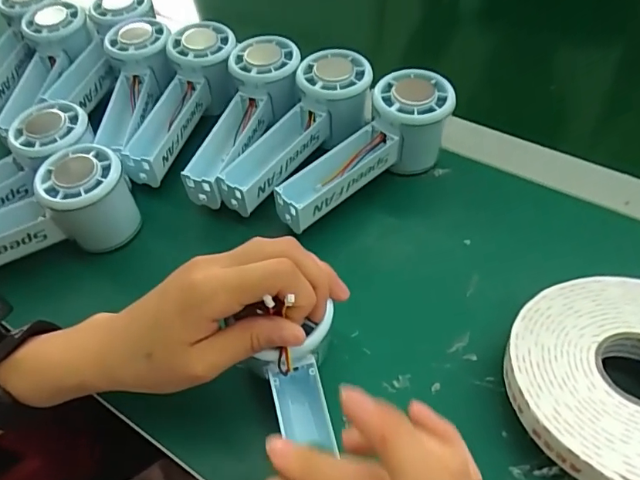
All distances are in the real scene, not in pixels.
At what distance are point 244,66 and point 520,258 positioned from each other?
10.60 inches

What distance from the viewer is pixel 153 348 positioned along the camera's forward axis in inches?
8.98

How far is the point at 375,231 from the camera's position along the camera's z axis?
0.38 m

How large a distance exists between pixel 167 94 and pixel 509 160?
0.29 m

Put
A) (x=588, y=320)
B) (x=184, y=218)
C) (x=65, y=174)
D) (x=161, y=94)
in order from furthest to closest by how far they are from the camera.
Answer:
1. (x=161, y=94)
2. (x=184, y=218)
3. (x=65, y=174)
4. (x=588, y=320)

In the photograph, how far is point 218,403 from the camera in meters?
0.29

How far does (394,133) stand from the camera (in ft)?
1.15

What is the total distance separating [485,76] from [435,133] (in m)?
0.80

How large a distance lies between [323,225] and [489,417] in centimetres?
16.2

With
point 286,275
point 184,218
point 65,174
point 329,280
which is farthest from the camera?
point 184,218

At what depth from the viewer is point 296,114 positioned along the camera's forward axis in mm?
382

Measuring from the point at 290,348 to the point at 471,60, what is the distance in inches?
36.80

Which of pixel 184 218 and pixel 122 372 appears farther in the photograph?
pixel 184 218

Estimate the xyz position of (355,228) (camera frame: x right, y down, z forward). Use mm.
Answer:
(26, -9, 369)

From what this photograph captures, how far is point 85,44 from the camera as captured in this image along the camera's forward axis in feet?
1.45

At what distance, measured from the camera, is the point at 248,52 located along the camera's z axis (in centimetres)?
38.9

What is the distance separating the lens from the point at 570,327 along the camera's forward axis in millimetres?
272

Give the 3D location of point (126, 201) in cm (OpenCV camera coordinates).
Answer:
(-14.1, -2.9, 34.8)

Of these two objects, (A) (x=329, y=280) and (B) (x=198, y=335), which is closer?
(B) (x=198, y=335)

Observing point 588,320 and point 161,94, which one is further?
point 161,94

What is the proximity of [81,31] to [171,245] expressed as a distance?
24.1cm

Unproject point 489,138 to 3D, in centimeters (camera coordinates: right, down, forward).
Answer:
(14.1, -8.5, 41.8)

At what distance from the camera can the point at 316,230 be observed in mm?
351
